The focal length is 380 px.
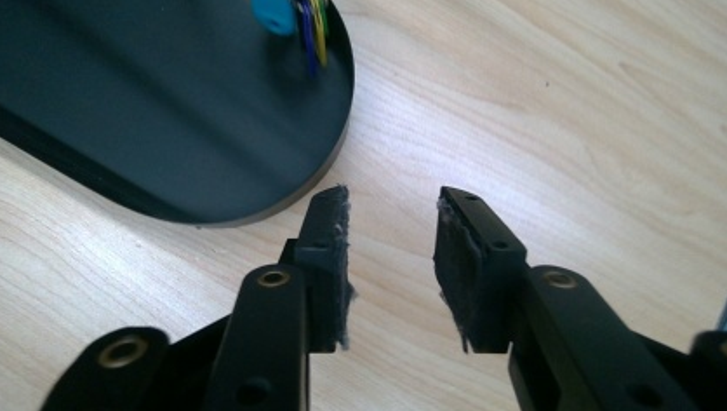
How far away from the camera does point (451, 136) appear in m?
0.228

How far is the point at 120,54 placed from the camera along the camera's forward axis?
217 millimetres

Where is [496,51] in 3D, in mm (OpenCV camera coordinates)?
(84, -98, 239)

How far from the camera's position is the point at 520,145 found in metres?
0.232

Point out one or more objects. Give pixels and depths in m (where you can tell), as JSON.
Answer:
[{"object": "tray", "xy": [167, 108], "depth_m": 0.215}, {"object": "tags", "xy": [300, 16]}]

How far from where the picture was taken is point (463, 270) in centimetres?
8.7

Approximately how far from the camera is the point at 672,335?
0.734 feet

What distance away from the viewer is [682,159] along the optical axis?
23.9 cm

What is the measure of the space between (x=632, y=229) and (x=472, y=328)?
206 millimetres

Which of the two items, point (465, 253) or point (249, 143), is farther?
point (249, 143)

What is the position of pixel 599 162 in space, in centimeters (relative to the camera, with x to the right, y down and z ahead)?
(14.6, -2.6, 23.4)

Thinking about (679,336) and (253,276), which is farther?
(679,336)

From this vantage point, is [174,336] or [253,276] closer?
[253,276]

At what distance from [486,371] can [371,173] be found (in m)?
0.130

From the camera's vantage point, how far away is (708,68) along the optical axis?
0.250m

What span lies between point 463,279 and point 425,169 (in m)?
0.144

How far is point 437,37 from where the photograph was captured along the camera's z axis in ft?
0.777

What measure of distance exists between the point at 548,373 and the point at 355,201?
0.162 m
